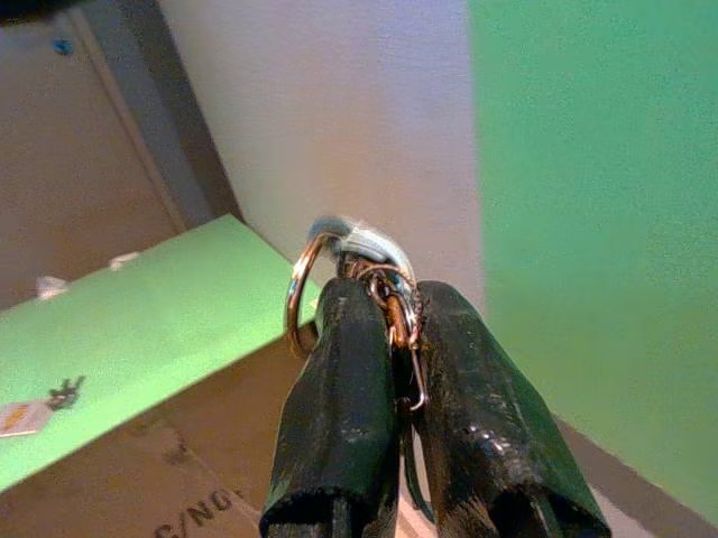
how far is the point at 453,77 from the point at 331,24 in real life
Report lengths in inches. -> around 5.0 inches
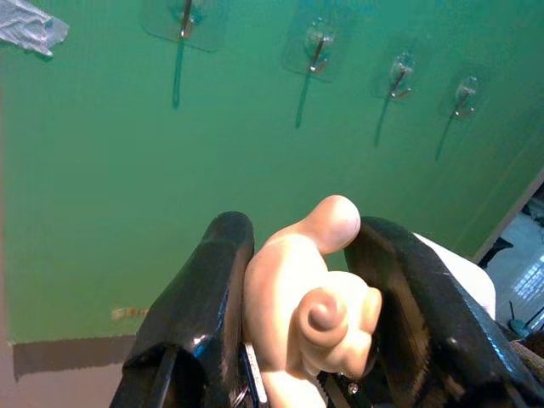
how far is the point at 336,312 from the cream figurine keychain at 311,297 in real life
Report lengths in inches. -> around 0.2 inches
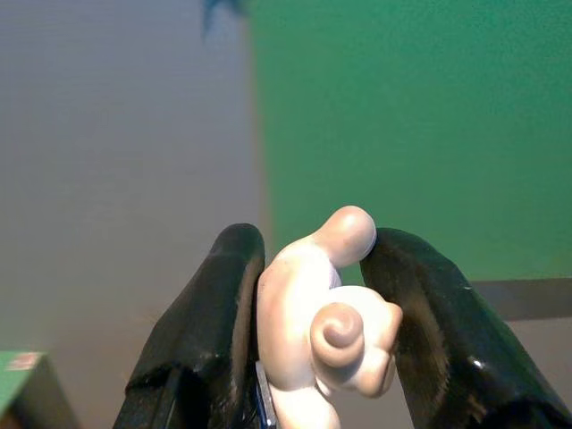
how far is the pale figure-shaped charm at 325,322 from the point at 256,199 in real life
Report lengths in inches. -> around 10.3 inches
